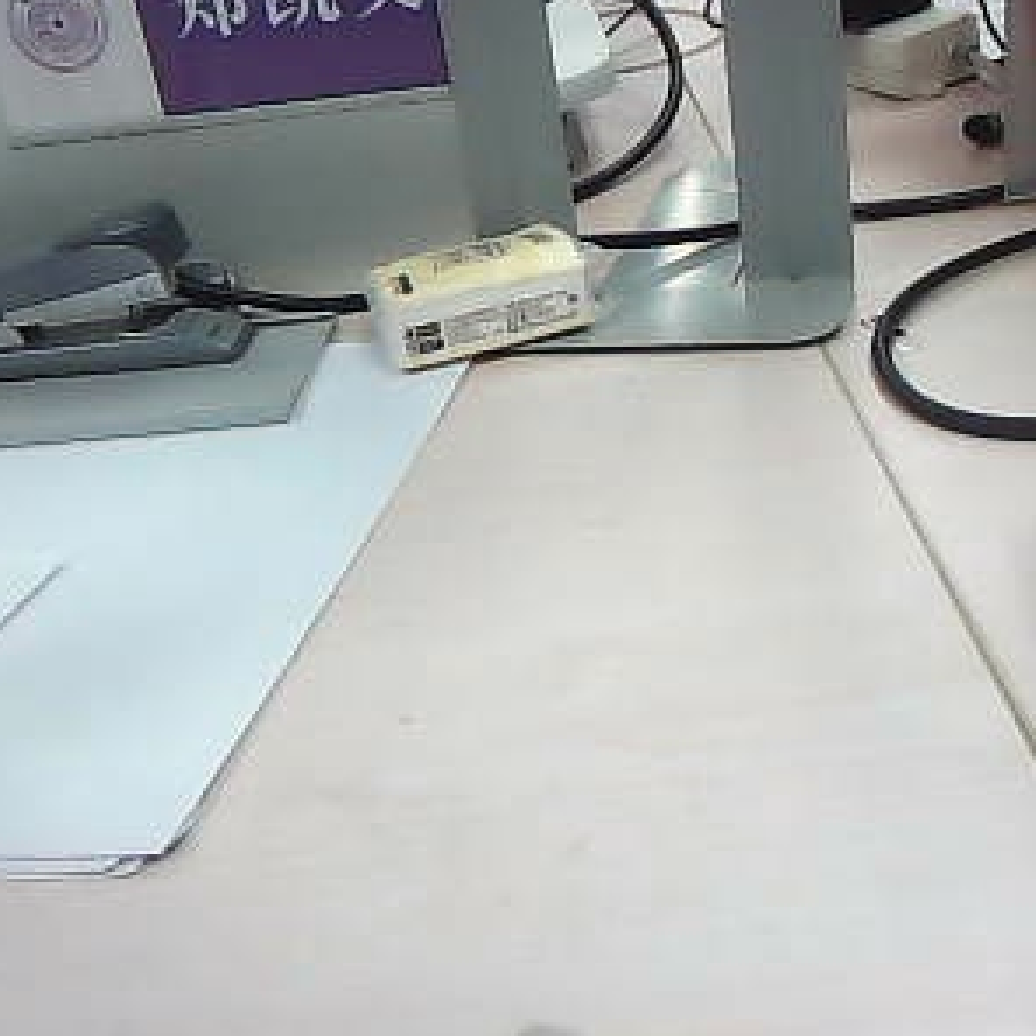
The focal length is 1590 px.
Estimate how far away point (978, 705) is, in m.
0.38
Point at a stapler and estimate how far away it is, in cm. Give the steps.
Pixel: (92, 306)
Opposite edges: (64, 244), (77, 373)
Size in the image = √((77 − 64)² + (373 − 244)²) = 130 px
Physical size ≈ 4.9 cm
Distance from the camera = focal length × physical size / size in the image = 1590 × 4.9 / 130 = 59.9 cm
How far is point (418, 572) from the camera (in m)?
0.47
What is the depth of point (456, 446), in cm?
53.7
